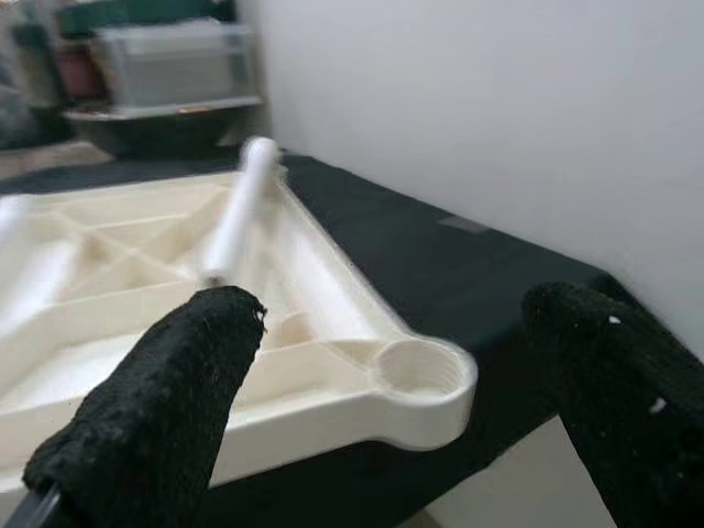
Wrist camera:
| closer to camera (pixel (96, 292) vs the corner socket at (424, 375)) | the corner socket at (424, 375) |
| camera range gap pixel (79, 111) over pixel (143, 372) | 80 cm |
| closest to lens, pixel (274, 76) or pixel (578, 83) | pixel (578, 83) |
| foreground pick, pixel (240, 190) vs pixel (350, 490) | pixel (350, 490) |
